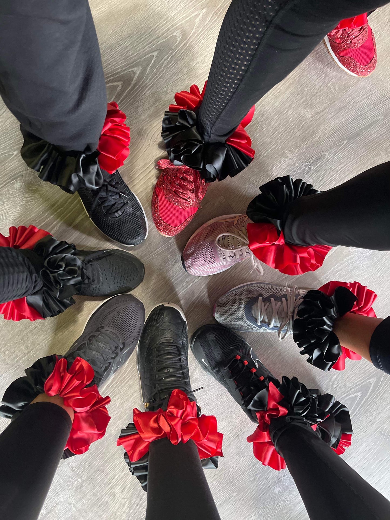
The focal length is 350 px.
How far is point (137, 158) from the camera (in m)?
0.695
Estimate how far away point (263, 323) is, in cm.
66.0
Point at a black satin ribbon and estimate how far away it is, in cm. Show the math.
Pixel: (144, 461)
Edge pixels: (124, 456), (216, 468)
Span in the image = sqrt((216 - 124)**2 + (468 - 456)**2) = 93 px
Actual span ~ 14.4 cm
Depth = focal length * actual span / span in the image = 350 * 14.4 / 93 = 54.2 cm
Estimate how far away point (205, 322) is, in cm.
72.9
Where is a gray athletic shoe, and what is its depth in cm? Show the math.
Pixel: (259, 308)
Edge pixels: (213, 310), (299, 305)
Span in the image = sqrt((299 - 213)**2 + (310 - 305)**2) = 86 px
Actual span ~ 16.6 cm
Depth = focal length * actual span / span in the image = 350 * 16.6 / 86 = 67.6 cm
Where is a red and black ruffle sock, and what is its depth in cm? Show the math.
Pixel: (79, 162)
Edge pixels: (31, 169), (129, 141)
Span in the image = sqrt((129 - 31)**2 + (169 - 141)**2) = 102 px
Actual span ~ 14.9 cm
Depth = focal length * actual span / span in the image = 350 * 14.9 / 102 = 51.1 cm
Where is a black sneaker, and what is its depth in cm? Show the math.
Pixel: (163, 356)
Edge pixels: (159, 407), (167, 303)
Span in the image = sqrt((167 - 159)**2 + (407 - 303)**2) = 104 px
Actual span ~ 20.3 cm
Depth = focal length * actual span / span in the image = 350 * 20.3 / 104 = 68.3 cm
